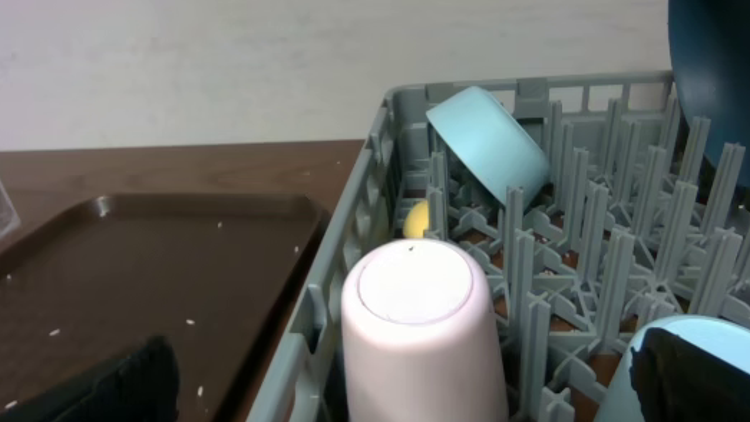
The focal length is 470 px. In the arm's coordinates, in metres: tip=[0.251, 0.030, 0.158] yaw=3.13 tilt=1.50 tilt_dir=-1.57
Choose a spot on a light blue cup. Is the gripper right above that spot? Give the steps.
Light blue cup: at (492, 145)
Spot straight below the gripper: below the picture
Error right in the picture ≈ 0.062 m
Error up in the picture ≈ 0.258 m
Picture right, in the arm's axes = (cos(yaw), sin(yaw)) = (cos(3.13), sin(3.13)) = (-1.000, 0.012)
Picture up, in the arm's axes = (-sin(yaw), cos(yaw)) = (-0.012, -1.000)
Move = error right * picture right + error up * picture up = 0.062 * (-1.000, 0.012) + 0.258 * (-0.012, -1.000) = (-0.065, -0.257) m
Target = tip + move = (0.251, 0.030) + (-0.065, -0.257) = (0.186, -0.227) m
Distance to move = sqrt((-0.065)^2 + (-0.257)^2) = 0.265 m
Lined up (within 0.02 m)? 0.265 >= 0.02, so no
